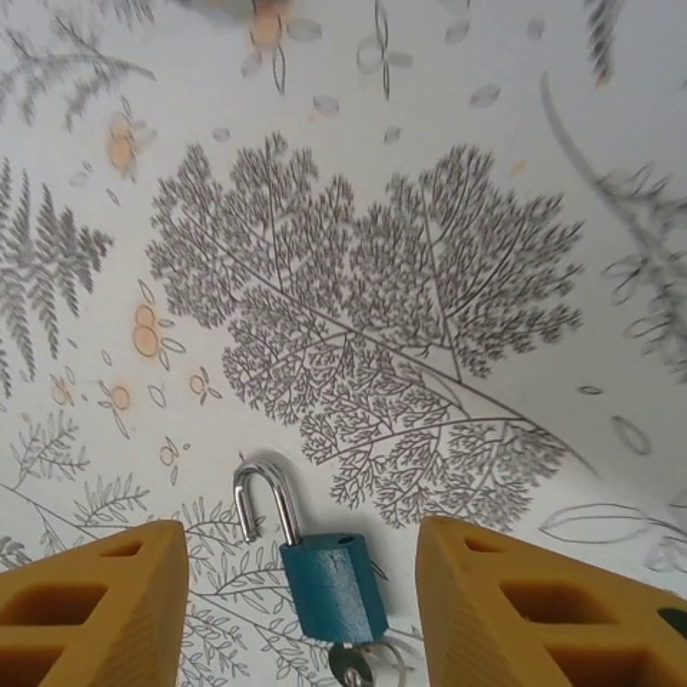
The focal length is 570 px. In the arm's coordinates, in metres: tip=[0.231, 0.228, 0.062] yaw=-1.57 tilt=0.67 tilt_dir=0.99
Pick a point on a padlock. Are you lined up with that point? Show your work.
Padlock: pixel (334, 584)
Spot straight below the gripper: (420, 464)
Error right in the picture ≈ -0.019 m
Error up in the picture ≈ -0.032 m
Picture right, in the arm's axes = (cos(yaw), sin(yaw)) = (cos(-1.57), sin(-1.57)) = (0.001, -1.000)
Picture up, in the arm's axes = (-sin(yaw), cos(yaw)) = (1.000, 0.001)
Move = error right * picture right + error up * picture up = -0.019 * (0.001, -1.000) + (-0.032) * (1.000, 0.001) = (-0.032, 0.019) m
Goal = tip + move = (0.231, 0.228) + (-0.032, 0.019) = (0.199, 0.247) m
Length of the move = sqrt((-0.032)^2 + 0.019^2) = 0.037 m
Lined up (within 0.02 m)? 0.037 >= 0.02, so no
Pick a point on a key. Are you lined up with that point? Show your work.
Key: pixel (351, 663)
Spot straight below the gripper: (420, 464)
Error right in the picture ≈ -0.017 m
Error up in the picture ≈ -0.056 m
Picture right, in the arm's axes = (cos(yaw), sin(yaw)) = (cos(-1.57), sin(-1.57)) = (0.001, -1.000)
Picture up, in the arm's axes = (-sin(yaw), cos(yaw)) = (1.000, 0.001)
Move = error right * picture right + error up * picture up = -0.017 * (0.001, -1.000) + (-0.056) * (1.000, 0.001) = (-0.056, 0.017) m
Goal = tip + move = (0.231, 0.228) + (-0.056, 0.017) = (0.175, 0.245) m
Length of the move = sqrt((-0.056)^2 + 0.017^2) = 0.059 m
Lined up (within 0.02 m)? 0.059 >= 0.02, so no
